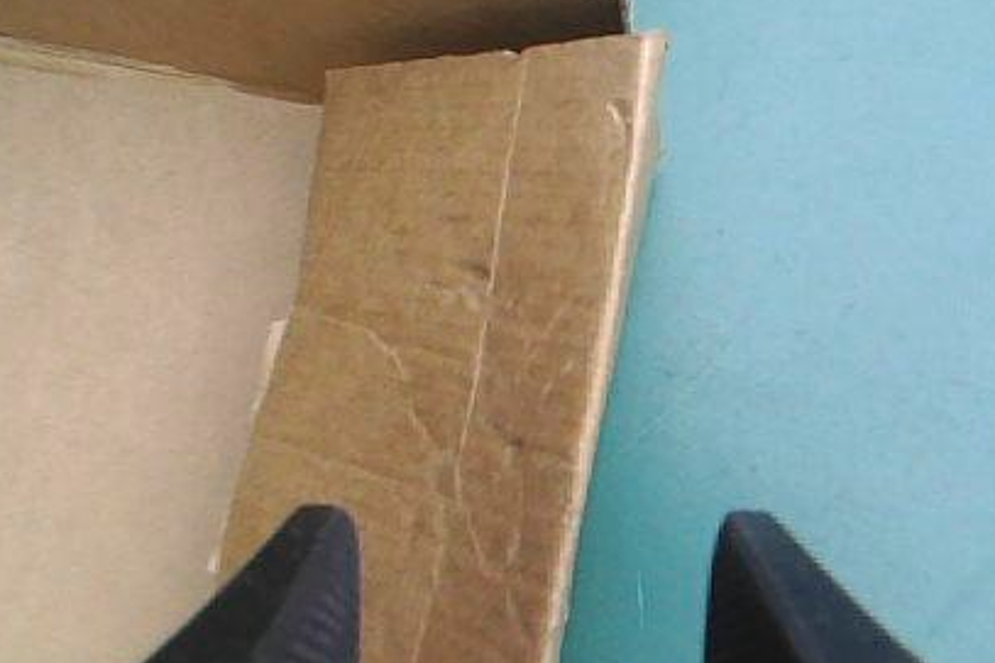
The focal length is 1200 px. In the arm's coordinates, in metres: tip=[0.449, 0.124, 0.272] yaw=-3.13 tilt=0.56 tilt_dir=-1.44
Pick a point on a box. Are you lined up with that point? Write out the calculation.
Box: pixel (174, 214)
Spot straight below the gripper: (571, 547)
Gap right in the image ~ -0.106 m
Gap up in the image ~ 0.083 m
Image right, in the arm's axes = (cos(yaw), sin(yaw)) = (cos(-3.13), sin(-3.13)) = (-1.000, -0.012)
Image up, in the arm's axes = (-sin(yaw), cos(yaw)) = (0.012, -1.000)
Move = gap right * image right + gap up * image up = -0.106 * (-1.000, -0.012) + 0.083 * (0.012, -1.000) = (0.107, -0.082) m
Target = tip + move = (0.449, 0.124) + (0.107, -0.082) = (0.556, 0.042) m
Distance to move = sqrt(0.107**2 + (-0.082)**2) = 0.135 m
Lined up (within 0.02 m)? 0.135 >= 0.02, so no
